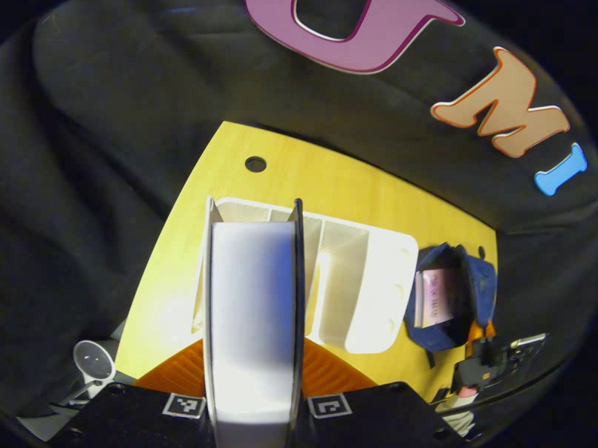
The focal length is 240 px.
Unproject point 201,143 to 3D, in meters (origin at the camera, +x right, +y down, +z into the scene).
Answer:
(-0.287, -0.288, 0.650)

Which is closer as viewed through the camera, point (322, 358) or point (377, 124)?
point (322, 358)

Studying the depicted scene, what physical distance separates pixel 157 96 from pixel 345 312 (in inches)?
25.26

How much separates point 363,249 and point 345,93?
0.345m

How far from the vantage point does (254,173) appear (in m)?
0.590

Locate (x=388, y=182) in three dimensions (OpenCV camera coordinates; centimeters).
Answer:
(28.7, -15.1, 70.6)

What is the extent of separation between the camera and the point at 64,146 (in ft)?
1.022

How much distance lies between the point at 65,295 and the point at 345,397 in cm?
86.1

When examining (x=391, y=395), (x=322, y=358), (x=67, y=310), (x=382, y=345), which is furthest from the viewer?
(x=67, y=310)

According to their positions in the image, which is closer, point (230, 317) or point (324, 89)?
point (230, 317)

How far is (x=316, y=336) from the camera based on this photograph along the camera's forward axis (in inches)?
18.59

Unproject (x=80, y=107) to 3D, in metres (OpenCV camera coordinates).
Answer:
(-0.439, -0.306, 0.281)

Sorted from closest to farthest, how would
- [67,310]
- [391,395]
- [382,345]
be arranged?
1. [391,395]
2. [382,345]
3. [67,310]

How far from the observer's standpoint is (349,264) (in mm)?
442

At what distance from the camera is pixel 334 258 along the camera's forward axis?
20.84 inches

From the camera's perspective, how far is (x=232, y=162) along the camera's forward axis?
0.587 m

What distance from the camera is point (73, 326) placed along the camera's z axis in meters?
0.511

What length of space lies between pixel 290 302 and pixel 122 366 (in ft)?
1.763

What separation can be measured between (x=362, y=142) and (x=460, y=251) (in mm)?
463

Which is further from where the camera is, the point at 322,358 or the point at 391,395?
the point at 322,358

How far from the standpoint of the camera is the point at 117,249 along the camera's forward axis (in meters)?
0.637

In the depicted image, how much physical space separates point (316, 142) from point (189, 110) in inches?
14.32

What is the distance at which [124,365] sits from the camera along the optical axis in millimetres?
323
